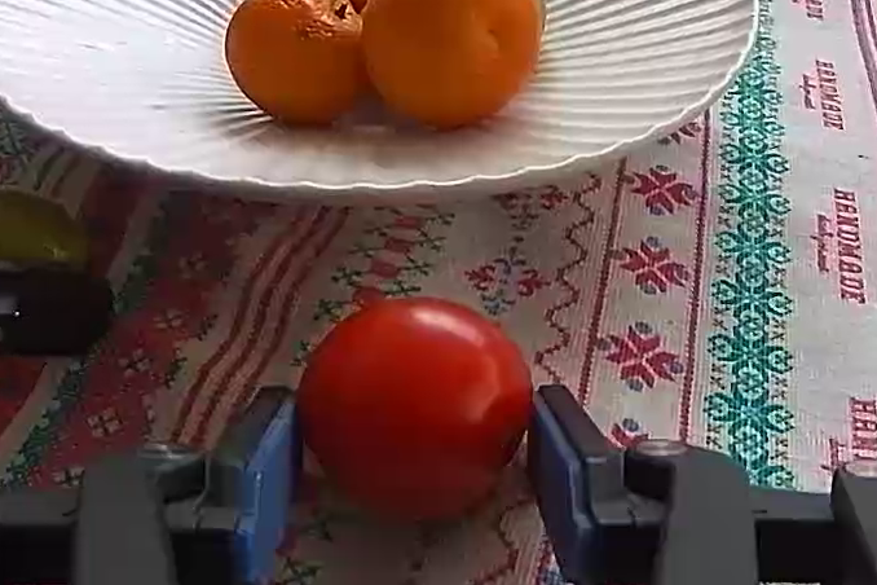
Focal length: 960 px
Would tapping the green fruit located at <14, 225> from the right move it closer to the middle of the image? No
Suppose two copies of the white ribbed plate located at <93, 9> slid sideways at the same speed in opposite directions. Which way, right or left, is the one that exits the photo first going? Left
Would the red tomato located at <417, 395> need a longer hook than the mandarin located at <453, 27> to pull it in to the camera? No
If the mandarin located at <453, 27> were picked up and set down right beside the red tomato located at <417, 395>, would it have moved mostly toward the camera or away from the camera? Toward the camera
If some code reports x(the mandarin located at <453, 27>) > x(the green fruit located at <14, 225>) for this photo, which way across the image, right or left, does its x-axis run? Right
